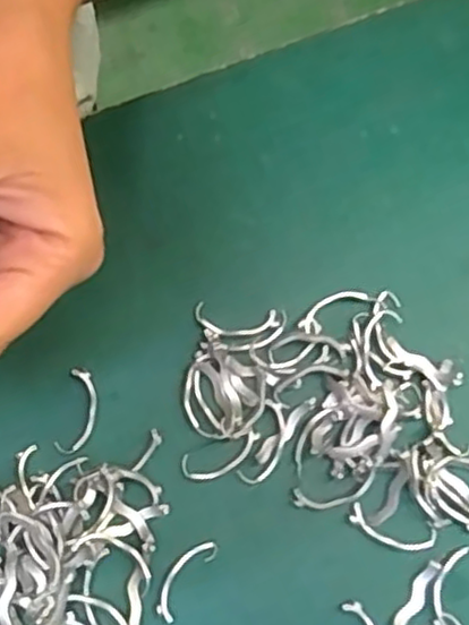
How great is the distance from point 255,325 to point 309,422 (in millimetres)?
45

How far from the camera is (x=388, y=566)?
0.30 metres

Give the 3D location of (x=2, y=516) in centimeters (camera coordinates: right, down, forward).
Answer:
(-8.7, 7.6, 27.7)

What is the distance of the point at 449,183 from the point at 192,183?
0.12 m

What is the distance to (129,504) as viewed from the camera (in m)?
0.29

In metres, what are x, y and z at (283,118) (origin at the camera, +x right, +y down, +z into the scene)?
(0.022, -0.088, 0.342)

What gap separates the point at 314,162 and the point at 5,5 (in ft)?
0.57

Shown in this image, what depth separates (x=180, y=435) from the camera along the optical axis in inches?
11.88

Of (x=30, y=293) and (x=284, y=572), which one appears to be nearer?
(x=30, y=293)

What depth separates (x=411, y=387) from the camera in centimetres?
31.7

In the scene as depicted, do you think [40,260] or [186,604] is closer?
[40,260]

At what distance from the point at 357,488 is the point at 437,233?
0.12 meters

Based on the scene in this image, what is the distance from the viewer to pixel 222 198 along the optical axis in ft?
1.08

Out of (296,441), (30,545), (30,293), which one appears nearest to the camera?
(30,293)

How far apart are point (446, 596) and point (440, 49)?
0.24 m

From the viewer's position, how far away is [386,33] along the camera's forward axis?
0.36m

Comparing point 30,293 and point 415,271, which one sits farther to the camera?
point 415,271

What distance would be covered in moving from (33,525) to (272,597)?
0.09 meters

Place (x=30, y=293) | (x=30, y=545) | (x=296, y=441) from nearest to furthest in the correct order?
(x=30, y=293)
(x=30, y=545)
(x=296, y=441)

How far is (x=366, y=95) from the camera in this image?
0.35 metres

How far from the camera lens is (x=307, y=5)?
1219mm

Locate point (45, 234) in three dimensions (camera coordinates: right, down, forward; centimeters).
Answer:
(-4.9, -2.0, 19.2)

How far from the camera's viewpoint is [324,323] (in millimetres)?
319
